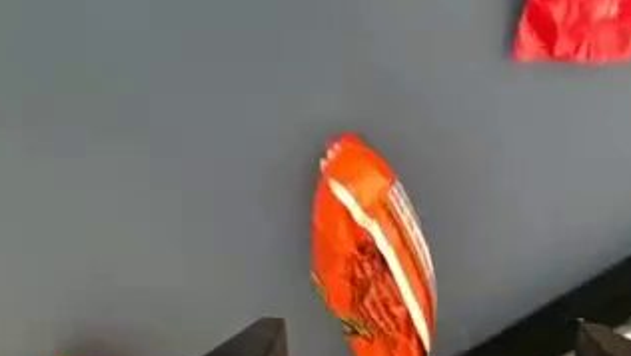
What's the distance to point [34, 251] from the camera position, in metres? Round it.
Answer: approximately 0.15 metres
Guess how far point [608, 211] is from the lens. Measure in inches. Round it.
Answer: approximately 7 inches
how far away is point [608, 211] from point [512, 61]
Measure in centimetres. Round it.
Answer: approximately 6 centimetres
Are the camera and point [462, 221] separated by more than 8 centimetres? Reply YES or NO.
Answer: YES
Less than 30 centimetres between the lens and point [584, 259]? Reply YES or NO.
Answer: YES
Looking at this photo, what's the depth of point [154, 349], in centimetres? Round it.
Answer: approximately 17 centimetres
